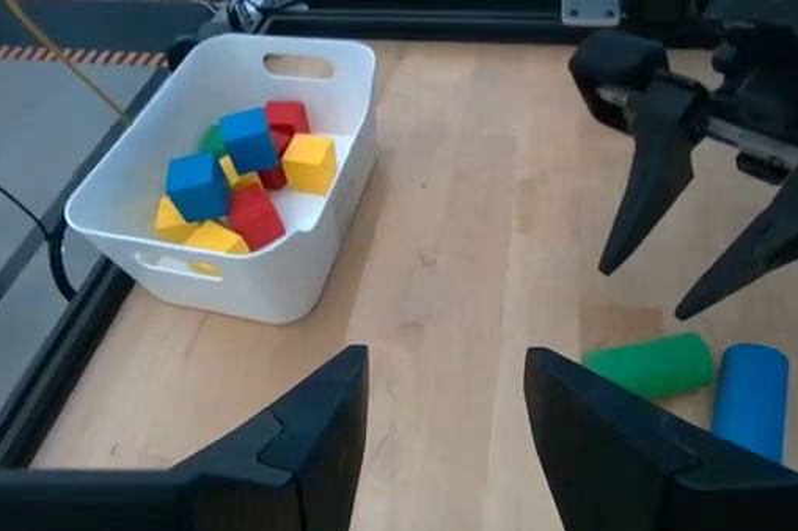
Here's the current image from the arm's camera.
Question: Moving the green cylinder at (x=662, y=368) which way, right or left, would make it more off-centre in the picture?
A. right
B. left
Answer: A

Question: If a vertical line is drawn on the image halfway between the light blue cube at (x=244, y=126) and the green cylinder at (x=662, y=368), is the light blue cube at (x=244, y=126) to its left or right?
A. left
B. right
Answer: A

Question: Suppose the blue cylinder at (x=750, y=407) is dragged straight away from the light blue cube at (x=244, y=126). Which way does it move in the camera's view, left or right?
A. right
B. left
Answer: A

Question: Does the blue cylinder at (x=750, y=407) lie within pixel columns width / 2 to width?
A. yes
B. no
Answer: A

